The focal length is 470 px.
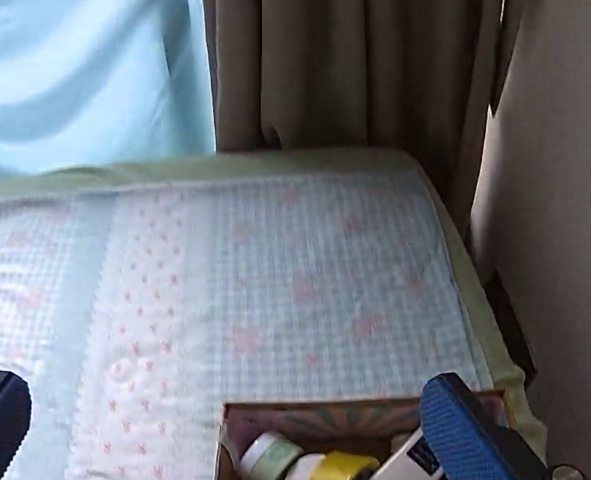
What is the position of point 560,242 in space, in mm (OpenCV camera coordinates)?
(418, 3, 640)

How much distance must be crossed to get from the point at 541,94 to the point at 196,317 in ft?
2.080

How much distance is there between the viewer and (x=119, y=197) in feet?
2.474

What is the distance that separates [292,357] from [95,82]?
72.7 centimetres

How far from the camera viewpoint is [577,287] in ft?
1.957

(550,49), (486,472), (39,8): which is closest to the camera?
(486,472)

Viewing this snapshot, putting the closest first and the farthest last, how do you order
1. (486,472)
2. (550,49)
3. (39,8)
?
(486,472), (550,49), (39,8)

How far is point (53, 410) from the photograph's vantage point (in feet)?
1.606

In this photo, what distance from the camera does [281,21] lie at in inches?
28.12

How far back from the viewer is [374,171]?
31.35 inches

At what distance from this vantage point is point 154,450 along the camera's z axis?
0.459 metres

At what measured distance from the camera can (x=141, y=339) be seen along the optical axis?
567 millimetres

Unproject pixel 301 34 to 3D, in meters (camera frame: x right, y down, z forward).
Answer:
(0.020, -0.350, 0.738)

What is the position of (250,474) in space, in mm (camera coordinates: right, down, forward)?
(-37, 226, 406)

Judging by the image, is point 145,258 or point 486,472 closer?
point 486,472

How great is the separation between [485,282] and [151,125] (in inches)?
31.76

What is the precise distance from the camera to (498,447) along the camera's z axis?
3.18 inches

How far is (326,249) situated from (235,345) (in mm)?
199

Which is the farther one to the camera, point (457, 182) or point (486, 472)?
point (457, 182)

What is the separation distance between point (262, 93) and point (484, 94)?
413mm

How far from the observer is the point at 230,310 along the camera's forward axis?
23.59 inches

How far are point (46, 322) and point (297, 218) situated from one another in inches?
16.01
